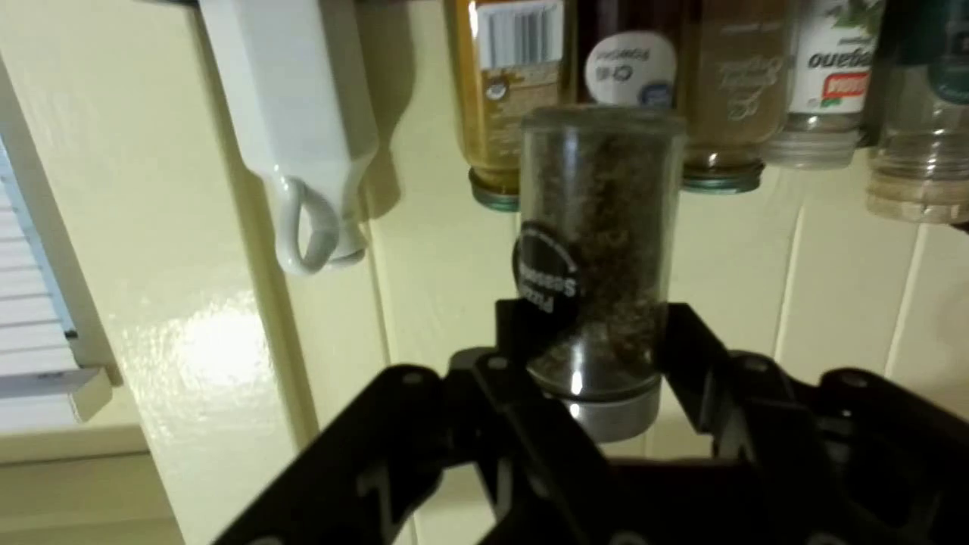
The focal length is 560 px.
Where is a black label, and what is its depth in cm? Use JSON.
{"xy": [543, 262], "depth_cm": 14.1}
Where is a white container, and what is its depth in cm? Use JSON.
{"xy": [288, 51], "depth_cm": 21.6}
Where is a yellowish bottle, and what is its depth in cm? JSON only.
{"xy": [509, 32], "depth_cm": 21.3}
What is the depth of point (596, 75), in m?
0.224
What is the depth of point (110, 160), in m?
0.266
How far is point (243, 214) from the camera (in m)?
0.283
